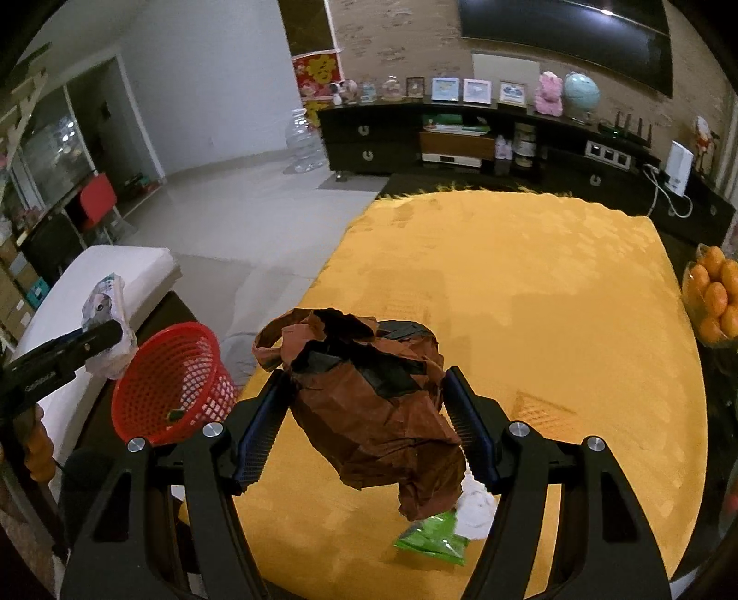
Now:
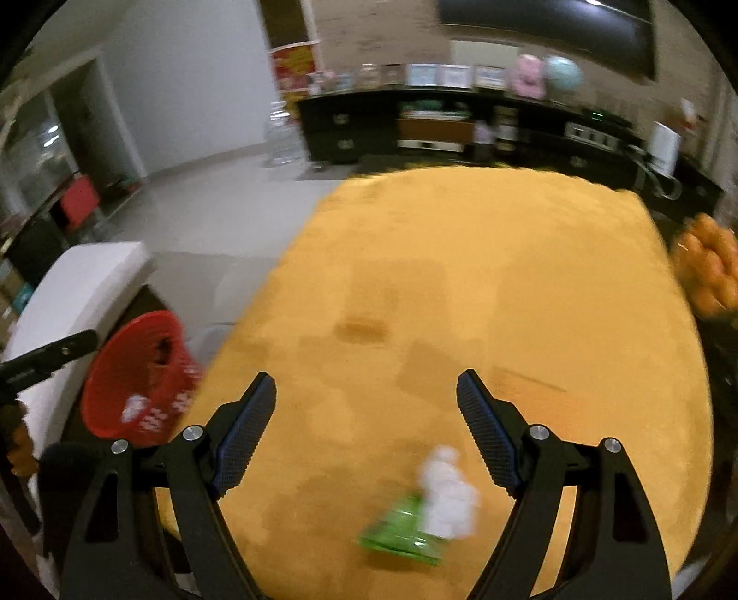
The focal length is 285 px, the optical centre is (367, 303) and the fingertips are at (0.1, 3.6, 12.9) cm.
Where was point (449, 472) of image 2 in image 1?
[477, 483]
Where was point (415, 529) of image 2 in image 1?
[443, 532]
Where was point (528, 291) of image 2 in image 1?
[543, 317]
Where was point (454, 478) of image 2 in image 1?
[481, 489]
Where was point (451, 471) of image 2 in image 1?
[478, 483]
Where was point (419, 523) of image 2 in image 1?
[447, 526]
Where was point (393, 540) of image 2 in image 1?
[421, 541]
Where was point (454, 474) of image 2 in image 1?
[480, 485]
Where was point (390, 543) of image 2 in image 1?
[418, 543]
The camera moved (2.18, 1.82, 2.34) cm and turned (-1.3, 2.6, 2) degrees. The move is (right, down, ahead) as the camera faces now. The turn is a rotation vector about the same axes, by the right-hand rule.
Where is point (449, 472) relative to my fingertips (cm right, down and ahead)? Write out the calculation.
Match in image 1: (477, 483)
Lens distortion: too large to triangulate
Depth ≈ 15.3 cm
Right of the camera ≈ 5.2 cm
Down from the camera ≈ 10.7 cm
From the fingertips = (right, down, depth) − fingertips = (5.2, 10.7, 15.3) − (0.1, 3.6, 12.9) = (5.1, 7.1, 2.4) cm
Would closing now pinch that exact spot? no
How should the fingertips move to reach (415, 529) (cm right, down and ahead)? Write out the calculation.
Match in image 1: (443, 532)
Lens distortion: too large to triangulate
Depth ≈ 13.9 cm
Right of the camera ≈ 3.1 cm
Down from the camera ≈ 14.6 cm
From the fingertips = (right, down, depth) − fingertips = (3.1, 14.6, 13.9) − (0.1, 3.6, 12.9) = (3.0, 11.0, 1.0) cm
Would closing now pinch that exact spot? no
